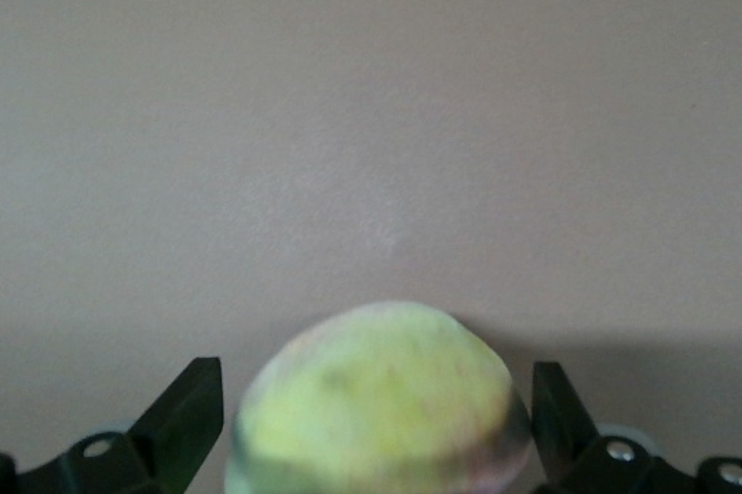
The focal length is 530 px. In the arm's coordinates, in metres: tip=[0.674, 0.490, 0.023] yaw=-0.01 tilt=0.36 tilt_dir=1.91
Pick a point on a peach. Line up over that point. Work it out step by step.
Peach: pixel (373, 398)
Going straight down, the gripper lands at: (382, 373)
Offset right in the image: about 0.005 m
Offset up in the image: about -0.001 m
Image right, in the arm's axes = (cos(yaw), sin(yaw)) = (cos(-0.01), sin(-0.01)) = (1.000, -0.010)
Image up, in the arm's axes = (-sin(yaw), cos(yaw)) = (0.010, 1.000)
Move = offset right * image right + offset up * image up = 0.005 * (1.000, -0.010) + (-0.001) * (0.010, 1.000) = (0.005, -0.001) m
Goal = tip + move = (0.674, 0.490) + (0.005, -0.001) = (0.679, 0.489) m
Length of the move = sqrt(0.005^2 + (-0.001)^2) = 0.005 m
Lined up already (within 0.02 m)? 0.005 < 0.02, so yes
